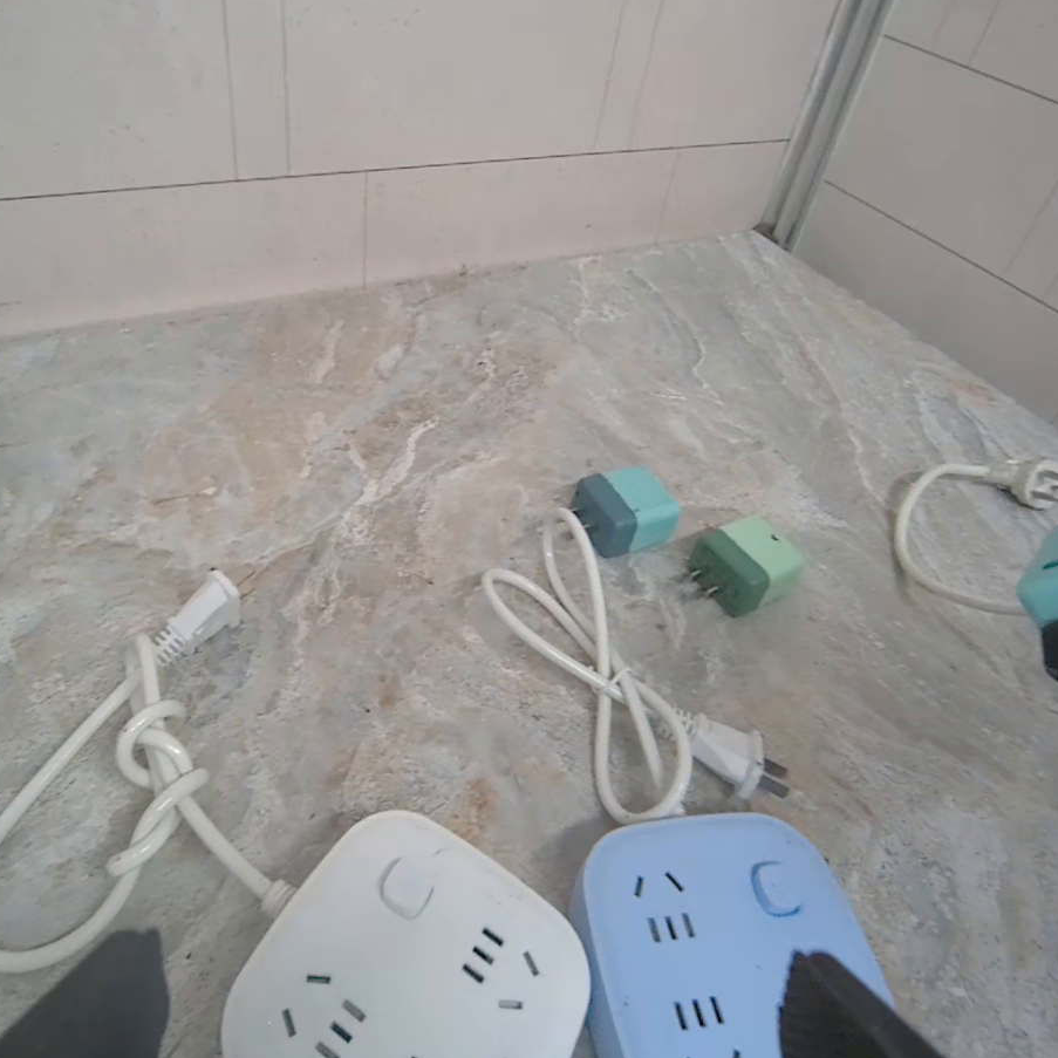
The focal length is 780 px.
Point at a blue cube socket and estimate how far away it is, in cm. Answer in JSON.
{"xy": [622, 505], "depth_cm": 42.6}
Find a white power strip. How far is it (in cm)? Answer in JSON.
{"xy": [404, 1012], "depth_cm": 24.0}
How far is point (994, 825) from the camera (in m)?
0.349
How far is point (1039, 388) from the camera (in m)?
0.666
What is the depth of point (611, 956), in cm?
26.0
